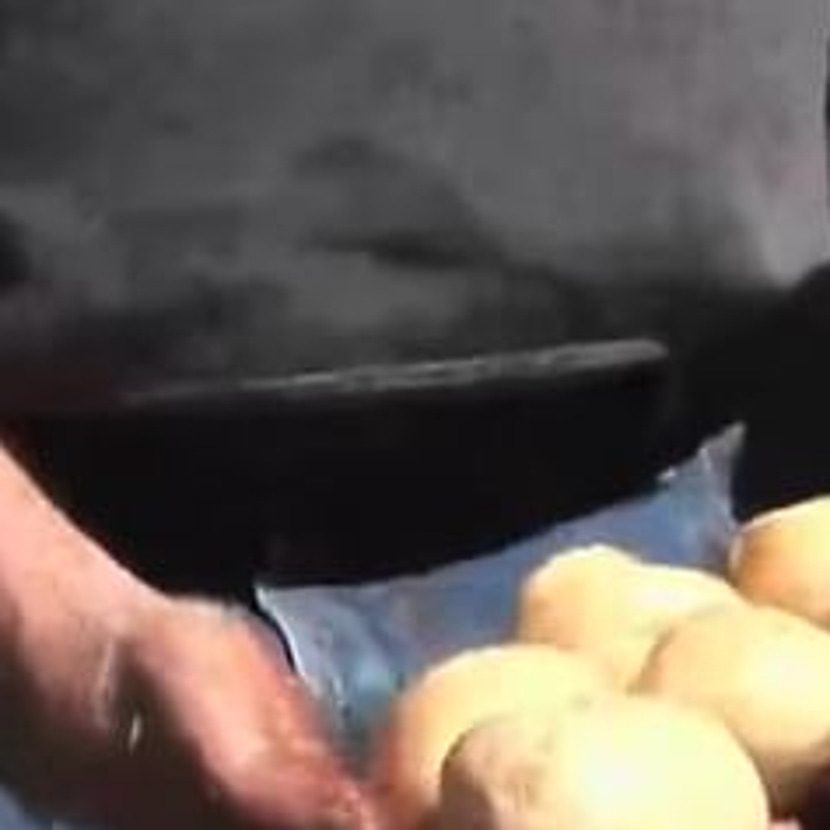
What distance separates the potato at (600, 814) from the camera? -> The distance from the camera to the potato at (600, 814) is 5.4 ft.
What distance separates the spot at (124, 481) from the camera? -> The distance from the camera to the spot at (124, 481) is 5.8 ft.
What distance separates the spot at (145, 78) from the camera? -> The distance from the camera to the spot at (145, 78) is 5.7 ft.
What distance separates the spot at (323, 15) from the camera? -> The distance from the camera to the spot at (323, 15) is 5.8 ft.
What distance separates the spot at (222, 562) from the camera? -> The distance from the camera to the spot at (222, 562) is 5.9 ft.
Please determine how far apart the potato at (600, 814) and the spot at (124, 481) are. -> The actual distance between the potato at (600, 814) and the spot at (124, 481) is close to 0.7 ft.
